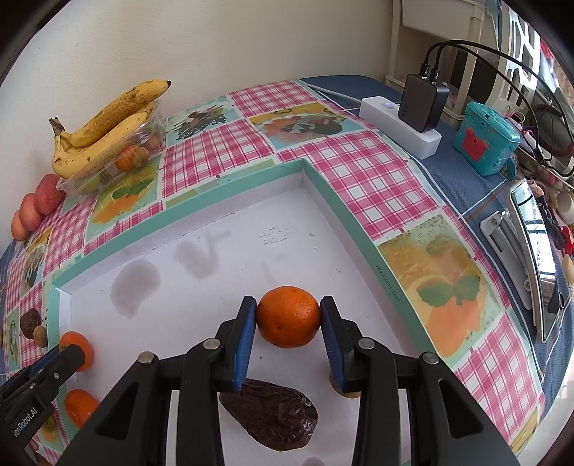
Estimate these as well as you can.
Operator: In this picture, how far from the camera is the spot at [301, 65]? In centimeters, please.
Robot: 33.1 centimeters
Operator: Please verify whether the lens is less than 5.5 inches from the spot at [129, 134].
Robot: no
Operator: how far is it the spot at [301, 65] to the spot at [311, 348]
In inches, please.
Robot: 18.7 inches
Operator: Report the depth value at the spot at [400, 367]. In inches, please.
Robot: 2.7 inches
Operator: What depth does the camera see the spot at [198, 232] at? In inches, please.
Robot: 6.8 inches
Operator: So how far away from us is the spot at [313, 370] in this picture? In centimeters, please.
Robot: 11.8 centimeters
